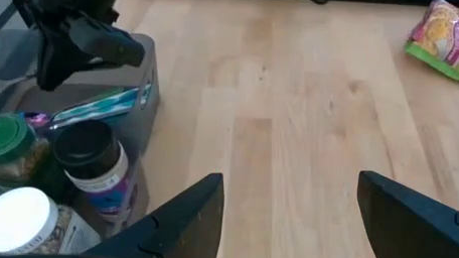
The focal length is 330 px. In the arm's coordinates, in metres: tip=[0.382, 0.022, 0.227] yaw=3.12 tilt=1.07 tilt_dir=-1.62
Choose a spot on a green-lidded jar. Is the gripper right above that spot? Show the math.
Green-lidded jar: pixel (4, 143)
Where the gripper would land: below the image
Offset right in the image ≈ -0.204 m
Offset up in the image ≈ 0.097 m
Image right, in the arm's axes = (cos(yaw), sin(yaw)) = (cos(3.12), sin(3.12)) = (-1.000, 0.022)
Image up, in the arm's axes = (-sin(yaw), cos(yaw)) = (-0.022, -1.000)
Move = offset right × image right + offset up × image up = -0.204 × (-1.000, 0.022) + 0.097 × (-0.022, -1.000) = (0.202, -0.101) m
New position = tip + move = (0.382, 0.022) + (0.202, -0.101) = (0.584, -0.079) m
Length of the move = √(0.202² + (-0.101)²) = 0.226 m
Lined up (within 0.02 m)? 0.226 ≥ 0.02, so no
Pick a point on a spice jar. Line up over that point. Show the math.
Spice jar: pixel (26, 226)
Where the gripper would land: below the image
Offset right in the image ≈ -0.158 m
Offset up in the image ≈ 0.032 m
Image right, in the arm's axes = (cos(yaw), sin(yaw)) = (cos(3.12), sin(3.12)) = (-1.000, 0.022)
Image up, in the arm's axes = (-sin(yaw), cos(yaw)) = (-0.022, -1.000)
Move = offset right × image right + offset up × image up = -0.158 × (-1.000, 0.022) + 0.032 × (-0.022, -1.000) = (0.157, -0.035) m
New position = tip + move = (0.382, 0.022) + (0.157, -0.035) = (0.539, -0.013) m
Length of the move = √(0.157² + (-0.035)²) = 0.161 m
Lined up before moving (within 0.02 m)? 0.161 ≥ 0.02, so no
